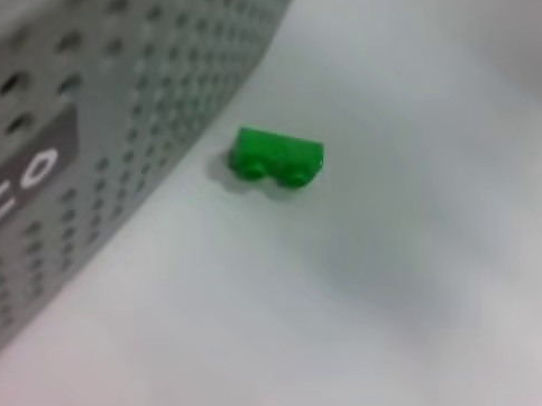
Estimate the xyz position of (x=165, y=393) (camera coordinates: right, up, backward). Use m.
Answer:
(-0.032, -0.058, -0.211)

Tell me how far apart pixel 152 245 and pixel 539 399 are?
0.483 feet

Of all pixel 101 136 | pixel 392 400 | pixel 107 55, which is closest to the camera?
pixel 107 55

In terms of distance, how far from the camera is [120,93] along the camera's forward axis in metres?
0.128

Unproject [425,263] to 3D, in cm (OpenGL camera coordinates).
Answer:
(5.8, -2.2, -25.6)

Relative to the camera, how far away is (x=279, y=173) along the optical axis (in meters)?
0.248

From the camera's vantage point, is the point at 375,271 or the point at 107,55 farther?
the point at 375,271

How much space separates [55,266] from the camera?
0.170 meters

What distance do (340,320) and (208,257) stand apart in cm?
5.1

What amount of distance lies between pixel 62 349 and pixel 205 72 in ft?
0.315

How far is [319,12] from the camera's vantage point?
0.960 ft

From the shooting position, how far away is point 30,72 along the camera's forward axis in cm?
9.3

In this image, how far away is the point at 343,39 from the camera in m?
0.290

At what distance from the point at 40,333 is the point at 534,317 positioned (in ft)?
0.578

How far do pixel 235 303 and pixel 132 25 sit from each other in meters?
0.133

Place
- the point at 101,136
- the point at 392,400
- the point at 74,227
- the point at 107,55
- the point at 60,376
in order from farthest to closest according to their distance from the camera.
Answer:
1. the point at 392,400
2. the point at 60,376
3. the point at 74,227
4. the point at 101,136
5. the point at 107,55

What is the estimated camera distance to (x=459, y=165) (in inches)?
11.05

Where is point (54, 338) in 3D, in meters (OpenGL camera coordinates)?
(-0.065, -0.041, -0.208)

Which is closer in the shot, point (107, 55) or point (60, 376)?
point (107, 55)

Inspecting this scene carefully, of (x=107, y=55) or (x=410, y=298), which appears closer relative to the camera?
(x=107, y=55)

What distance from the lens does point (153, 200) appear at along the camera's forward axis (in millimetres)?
236

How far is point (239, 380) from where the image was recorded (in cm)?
21.9

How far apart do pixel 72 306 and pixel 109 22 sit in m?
0.130
